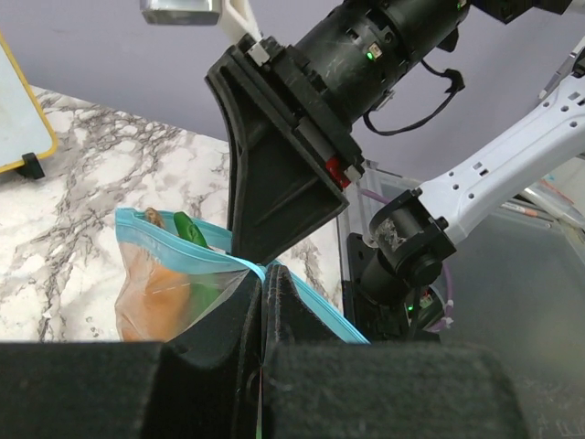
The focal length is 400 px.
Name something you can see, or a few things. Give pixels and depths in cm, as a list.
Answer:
- zipper (169, 242): 17.6 cm

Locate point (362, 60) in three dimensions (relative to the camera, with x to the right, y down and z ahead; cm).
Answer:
(3.6, -8.3, 20.8)

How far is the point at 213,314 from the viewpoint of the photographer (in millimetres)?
95

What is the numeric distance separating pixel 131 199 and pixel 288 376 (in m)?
0.518

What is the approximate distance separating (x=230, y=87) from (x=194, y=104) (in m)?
0.522

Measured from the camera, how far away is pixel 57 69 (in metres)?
0.640

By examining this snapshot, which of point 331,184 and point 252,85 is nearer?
point 252,85

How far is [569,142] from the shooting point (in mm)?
377

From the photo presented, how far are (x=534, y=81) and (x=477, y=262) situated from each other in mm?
303

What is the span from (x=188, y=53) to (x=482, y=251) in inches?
22.91

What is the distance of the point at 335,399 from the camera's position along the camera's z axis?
31 mm

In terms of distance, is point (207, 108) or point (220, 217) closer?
point (220, 217)

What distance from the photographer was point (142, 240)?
18.8 centimetres

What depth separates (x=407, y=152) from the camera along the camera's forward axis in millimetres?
742

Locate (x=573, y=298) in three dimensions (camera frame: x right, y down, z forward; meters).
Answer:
(0.471, 0.133, 0.663)

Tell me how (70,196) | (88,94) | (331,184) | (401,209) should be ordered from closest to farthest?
(331,184) < (401,209) < (70,196) < (88,94)

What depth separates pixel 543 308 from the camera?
615mm

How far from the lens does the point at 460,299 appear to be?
566 mm
